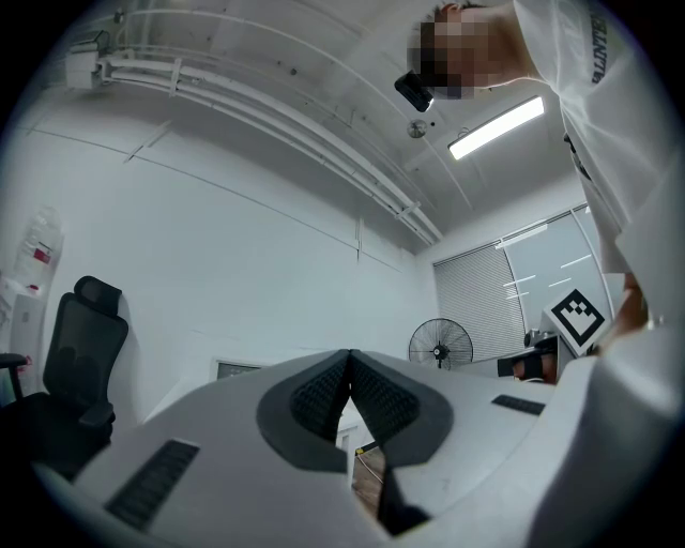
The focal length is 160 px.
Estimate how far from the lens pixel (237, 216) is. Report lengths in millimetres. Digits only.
1096
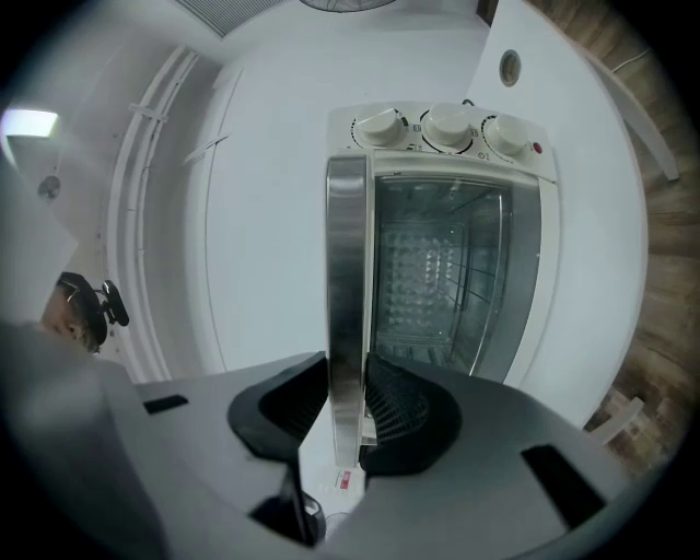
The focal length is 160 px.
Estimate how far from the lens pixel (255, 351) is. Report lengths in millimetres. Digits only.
925
